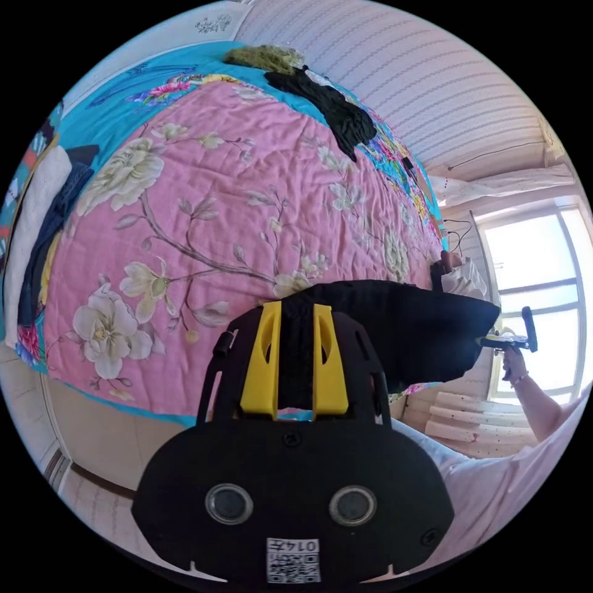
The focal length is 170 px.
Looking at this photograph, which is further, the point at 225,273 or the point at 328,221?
the point at 328,221

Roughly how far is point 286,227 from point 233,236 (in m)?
0.134

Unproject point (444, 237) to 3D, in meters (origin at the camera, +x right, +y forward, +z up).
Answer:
(1.439, 1.296, 0.647)

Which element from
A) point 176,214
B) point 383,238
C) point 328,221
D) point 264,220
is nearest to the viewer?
point 176,214

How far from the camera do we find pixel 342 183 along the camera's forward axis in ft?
1.767

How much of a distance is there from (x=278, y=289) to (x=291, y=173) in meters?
0.344

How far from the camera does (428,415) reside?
5.373ft

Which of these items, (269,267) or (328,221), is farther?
(328,221)

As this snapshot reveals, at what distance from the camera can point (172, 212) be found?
10.04 inches

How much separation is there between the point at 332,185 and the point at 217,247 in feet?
1.455

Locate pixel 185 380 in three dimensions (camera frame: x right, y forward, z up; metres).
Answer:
(-0.209, 0.259, -0.142)

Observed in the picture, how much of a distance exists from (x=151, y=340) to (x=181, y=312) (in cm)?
7.3

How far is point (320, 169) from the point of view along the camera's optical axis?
48.2 centimetres

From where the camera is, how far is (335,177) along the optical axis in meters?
0.518

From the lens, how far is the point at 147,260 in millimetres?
224

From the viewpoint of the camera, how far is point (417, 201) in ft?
3.457

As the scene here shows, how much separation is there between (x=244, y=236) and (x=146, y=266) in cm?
19.4

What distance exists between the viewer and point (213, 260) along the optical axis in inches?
11.55

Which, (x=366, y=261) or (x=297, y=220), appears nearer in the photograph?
(x=297, y=220)

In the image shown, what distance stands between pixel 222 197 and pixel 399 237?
781 millimetres

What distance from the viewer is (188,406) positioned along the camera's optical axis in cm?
26.4

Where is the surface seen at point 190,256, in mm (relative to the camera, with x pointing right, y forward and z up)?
(-194, 270, 83)

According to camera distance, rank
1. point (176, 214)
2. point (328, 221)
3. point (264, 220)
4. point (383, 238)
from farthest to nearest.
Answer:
point (383, 238) → point (328, 221) → point (264, 220) → point (176, 214)
